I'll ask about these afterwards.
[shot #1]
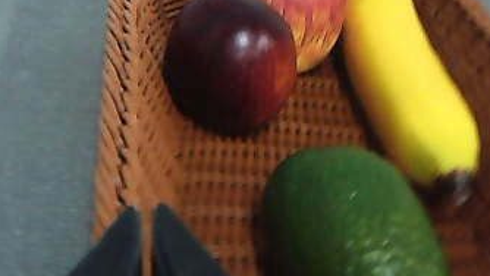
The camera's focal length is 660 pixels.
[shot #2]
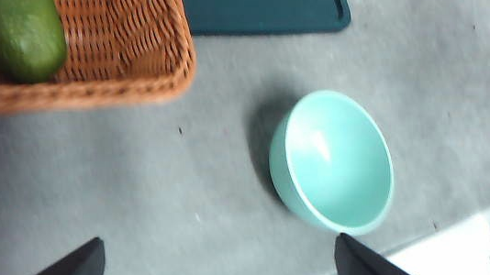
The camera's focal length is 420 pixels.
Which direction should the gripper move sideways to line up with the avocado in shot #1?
right
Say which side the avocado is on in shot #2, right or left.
left
